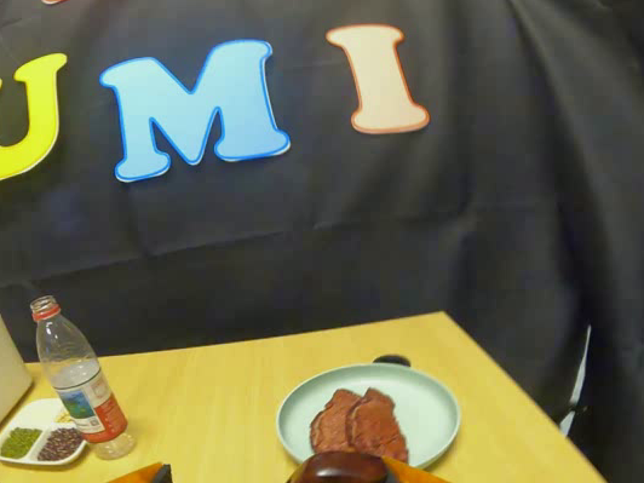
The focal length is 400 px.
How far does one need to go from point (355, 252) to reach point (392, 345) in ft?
0.847

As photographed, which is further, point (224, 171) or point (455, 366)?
point (224, 171)

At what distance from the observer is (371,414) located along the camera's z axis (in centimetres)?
37.7

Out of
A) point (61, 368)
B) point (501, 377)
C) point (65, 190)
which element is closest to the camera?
point (61, 368)

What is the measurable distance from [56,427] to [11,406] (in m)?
0.139

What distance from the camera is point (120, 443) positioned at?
340mm

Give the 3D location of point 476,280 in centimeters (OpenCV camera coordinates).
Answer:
(33.8, 8.3, 79.7)

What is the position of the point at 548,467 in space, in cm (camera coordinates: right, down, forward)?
(23.3, 22.6, 26.5)

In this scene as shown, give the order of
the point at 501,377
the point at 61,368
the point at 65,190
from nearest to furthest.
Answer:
the point at 61,368
the point at 501,377
the point at 65,190

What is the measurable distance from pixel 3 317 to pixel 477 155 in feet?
3.713

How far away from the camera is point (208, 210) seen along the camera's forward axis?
727mm

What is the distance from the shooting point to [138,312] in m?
0.726

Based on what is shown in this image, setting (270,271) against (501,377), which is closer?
(501,377)

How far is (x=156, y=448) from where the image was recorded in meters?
0.361

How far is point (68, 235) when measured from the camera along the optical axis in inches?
26.66

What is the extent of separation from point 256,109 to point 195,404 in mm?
606

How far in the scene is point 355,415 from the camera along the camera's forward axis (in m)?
0.380

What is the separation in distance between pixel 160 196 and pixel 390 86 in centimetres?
52.9

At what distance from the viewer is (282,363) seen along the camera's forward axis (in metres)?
0.557

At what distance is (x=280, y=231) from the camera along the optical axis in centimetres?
75.4

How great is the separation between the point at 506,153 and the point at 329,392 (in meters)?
0.670

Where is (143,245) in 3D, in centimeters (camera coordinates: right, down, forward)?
(-35.1, -0.1, 71.3)

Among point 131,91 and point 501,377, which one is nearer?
point 501,377
